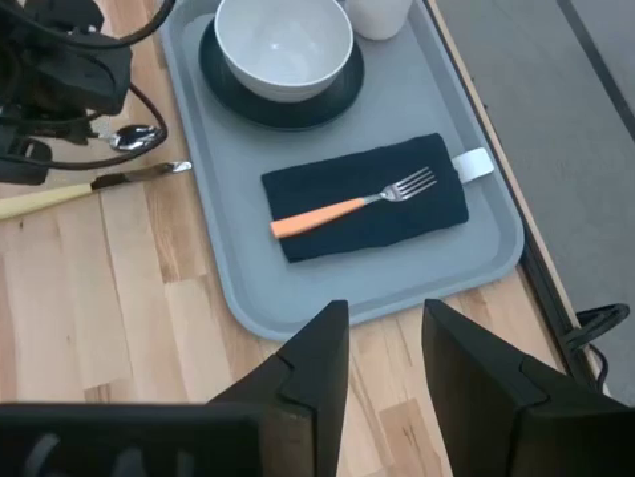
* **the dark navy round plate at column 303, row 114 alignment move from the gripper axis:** left by 6 cm, up by 2 cm
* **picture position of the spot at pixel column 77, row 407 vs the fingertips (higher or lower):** lower
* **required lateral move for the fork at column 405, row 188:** right
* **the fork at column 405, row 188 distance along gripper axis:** 41 cm
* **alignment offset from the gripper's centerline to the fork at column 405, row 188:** right by 6 cm, down by 7 cm
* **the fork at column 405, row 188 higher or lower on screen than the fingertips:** higher
